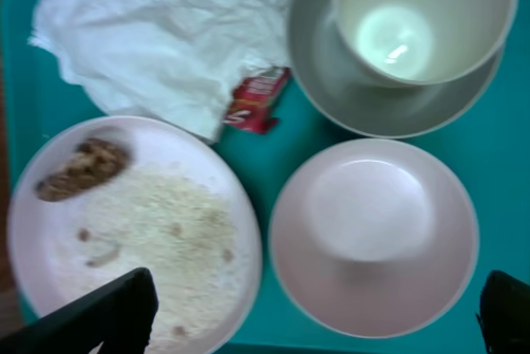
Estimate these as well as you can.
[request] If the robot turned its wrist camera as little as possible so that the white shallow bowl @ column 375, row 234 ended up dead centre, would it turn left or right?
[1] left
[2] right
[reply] 2
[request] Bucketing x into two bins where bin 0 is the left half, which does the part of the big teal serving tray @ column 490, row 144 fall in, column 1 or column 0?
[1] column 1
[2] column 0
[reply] 1
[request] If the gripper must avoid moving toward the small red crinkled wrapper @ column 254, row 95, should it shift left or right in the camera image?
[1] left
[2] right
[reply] 2
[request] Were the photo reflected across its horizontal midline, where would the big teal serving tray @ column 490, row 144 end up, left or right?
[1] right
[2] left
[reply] 1
